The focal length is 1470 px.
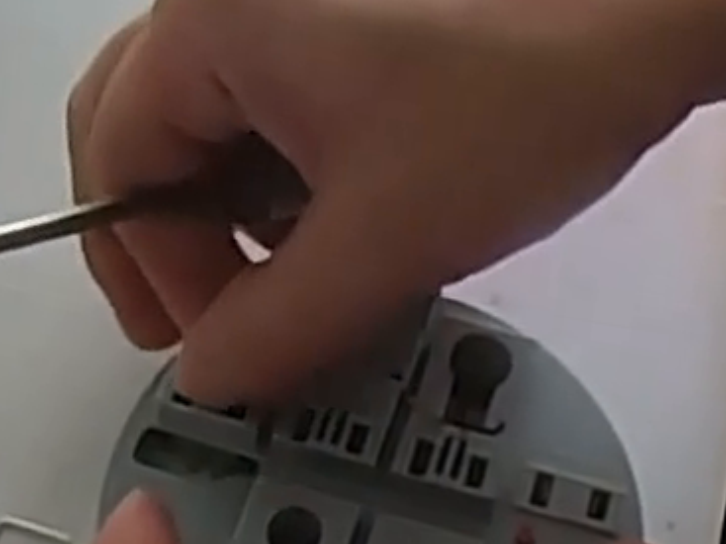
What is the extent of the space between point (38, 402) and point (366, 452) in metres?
0.073

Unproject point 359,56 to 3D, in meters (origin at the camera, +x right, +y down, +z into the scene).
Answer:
(-0.001, -0.035, 0.237)

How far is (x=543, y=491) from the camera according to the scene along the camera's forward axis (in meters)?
0.277

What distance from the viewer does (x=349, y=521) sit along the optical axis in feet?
0.905

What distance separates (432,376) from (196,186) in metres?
0.061

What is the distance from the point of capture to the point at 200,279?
27.9cm

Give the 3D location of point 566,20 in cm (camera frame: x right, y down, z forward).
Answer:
(3.2, -4.0, 23.4)

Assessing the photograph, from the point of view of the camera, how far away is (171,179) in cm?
26.9

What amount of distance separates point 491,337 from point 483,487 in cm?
3.4

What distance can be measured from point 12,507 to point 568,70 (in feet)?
0.472

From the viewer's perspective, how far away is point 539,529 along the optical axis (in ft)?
0.895

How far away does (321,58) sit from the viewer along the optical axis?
239 millimetres

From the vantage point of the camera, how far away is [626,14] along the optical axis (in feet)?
0.768

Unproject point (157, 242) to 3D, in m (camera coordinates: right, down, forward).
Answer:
(-0.039, -0.006, 0.277)

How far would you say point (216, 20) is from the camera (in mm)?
245

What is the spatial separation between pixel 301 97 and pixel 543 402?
0.281 feet

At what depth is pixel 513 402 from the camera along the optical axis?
0.290 meters
